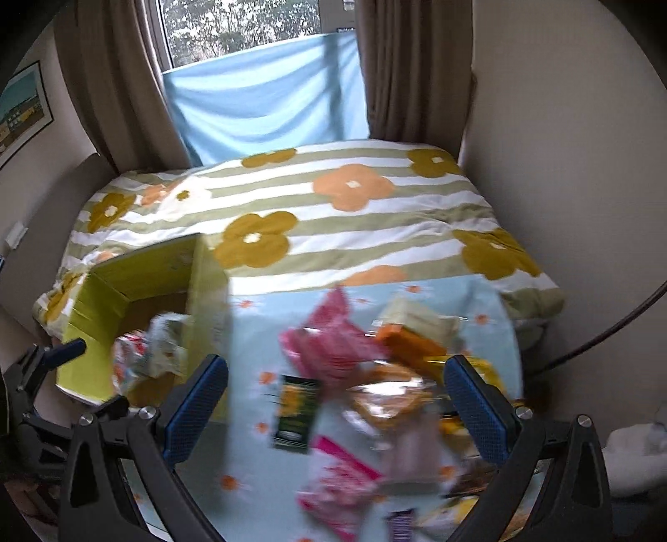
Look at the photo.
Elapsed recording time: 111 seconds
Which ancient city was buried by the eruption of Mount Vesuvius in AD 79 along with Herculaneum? Pompeii was buried along with Herculaneum by that eruption.
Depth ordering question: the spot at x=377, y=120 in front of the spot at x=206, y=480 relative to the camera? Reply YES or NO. NO
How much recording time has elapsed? The elapsed recording time is 111 seconds.
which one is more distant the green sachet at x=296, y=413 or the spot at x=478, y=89 the spot at x=478, y=89
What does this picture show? Two gripper arms with blue pads reach over a cloth scattered with colourful packets, next to an open yellow-green box, with a flower-patterned bed and a window behind.
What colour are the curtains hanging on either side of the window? Greyish brown
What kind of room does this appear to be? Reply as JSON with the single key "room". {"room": "bedroom"}
